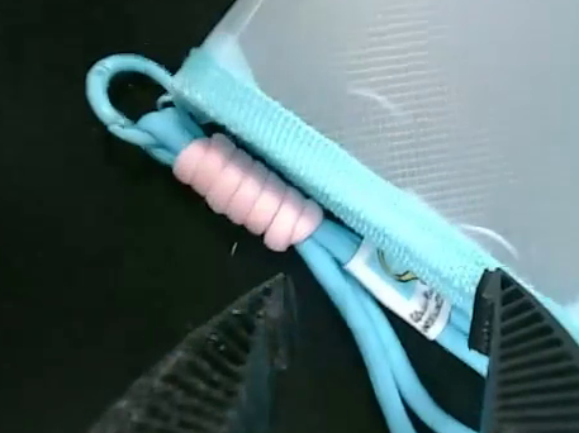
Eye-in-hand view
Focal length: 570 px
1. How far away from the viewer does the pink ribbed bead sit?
13.5 centimetres
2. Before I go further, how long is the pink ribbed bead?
3.5 centimetres
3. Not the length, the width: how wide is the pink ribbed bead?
1.5 centimetres
